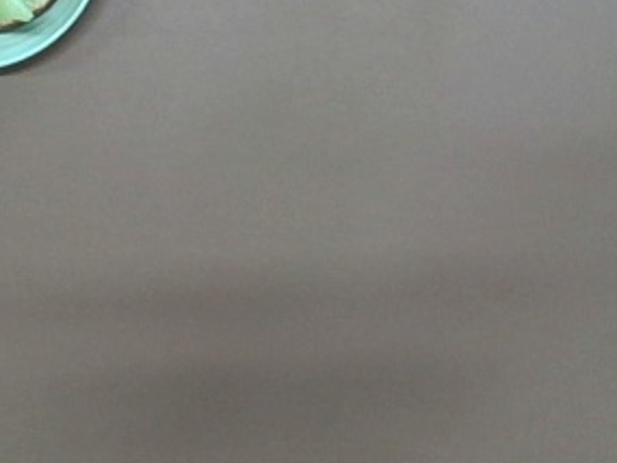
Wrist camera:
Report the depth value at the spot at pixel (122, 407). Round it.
65 cm
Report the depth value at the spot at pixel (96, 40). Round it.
60 cm
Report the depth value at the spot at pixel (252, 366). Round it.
65 cm
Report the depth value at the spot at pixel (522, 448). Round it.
66 cm
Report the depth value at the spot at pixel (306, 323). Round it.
64 cm
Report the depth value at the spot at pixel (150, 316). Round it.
64 cm
